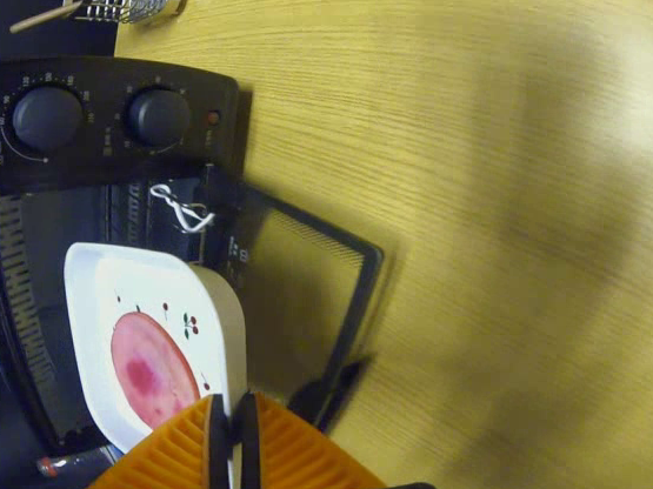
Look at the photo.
measured depth of pixel <227, 266> ... 272 millimetres
measured depth of pixel <297, 101> ... 234 millimetres
measured depth of pixel <282, 27> ... 224 millimetres
measured depth of pixel <186, 439> ... 101 millimetres
measured depth of pixel <272, 79> ... 238 millimetres
measured depth of pixel <498, 325> ... 195 millimetres
measured depth of pixel <453, 295> ... 207 millimetres
